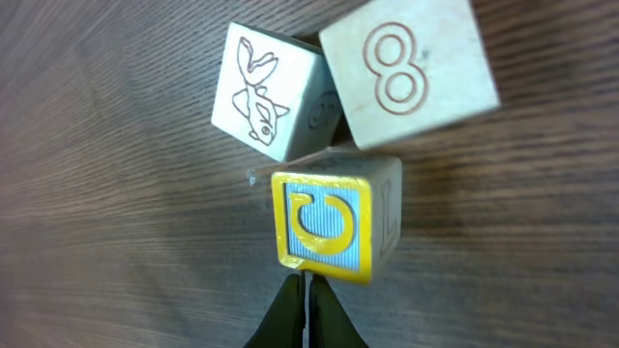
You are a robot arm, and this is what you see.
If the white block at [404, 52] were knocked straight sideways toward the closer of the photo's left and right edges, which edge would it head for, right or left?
right
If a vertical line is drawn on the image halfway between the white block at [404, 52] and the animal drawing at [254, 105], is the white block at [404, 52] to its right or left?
right
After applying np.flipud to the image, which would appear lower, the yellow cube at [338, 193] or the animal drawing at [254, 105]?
the animal drawing
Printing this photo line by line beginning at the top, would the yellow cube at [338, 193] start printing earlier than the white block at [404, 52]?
no
